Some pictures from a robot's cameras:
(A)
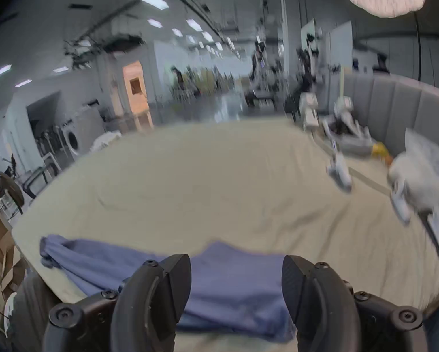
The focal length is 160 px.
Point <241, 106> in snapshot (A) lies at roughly 409 cm from the camera.
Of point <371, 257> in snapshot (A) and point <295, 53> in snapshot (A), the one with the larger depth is point <295, 53> in snapshot (A).
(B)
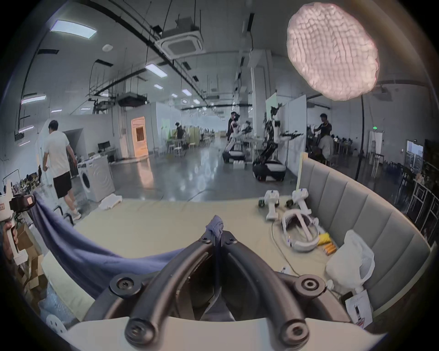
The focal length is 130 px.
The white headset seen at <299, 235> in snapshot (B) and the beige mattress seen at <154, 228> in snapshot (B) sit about 88 cm from each other.
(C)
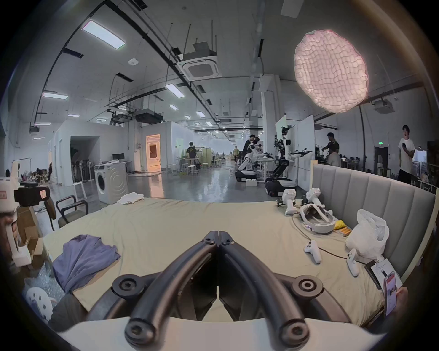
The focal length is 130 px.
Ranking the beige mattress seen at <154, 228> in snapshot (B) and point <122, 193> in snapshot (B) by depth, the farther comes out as point <122, 193> in snapshot (B).
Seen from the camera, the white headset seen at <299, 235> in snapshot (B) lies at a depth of 58 cm.
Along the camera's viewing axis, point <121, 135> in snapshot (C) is 599 cm out.
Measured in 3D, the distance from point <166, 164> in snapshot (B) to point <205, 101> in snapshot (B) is 437 cm.
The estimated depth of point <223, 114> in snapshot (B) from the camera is 654 cm.
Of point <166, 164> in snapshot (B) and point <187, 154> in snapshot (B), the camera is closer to point <166, 164> in snapshot (B).
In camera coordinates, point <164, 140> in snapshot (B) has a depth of 649 cm.
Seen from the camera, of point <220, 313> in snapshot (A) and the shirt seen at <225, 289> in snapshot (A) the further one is the shirt seen at <225, 289> in snapshot (A).
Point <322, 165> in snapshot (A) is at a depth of 47 cm.
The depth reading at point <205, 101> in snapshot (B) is 646 cm.
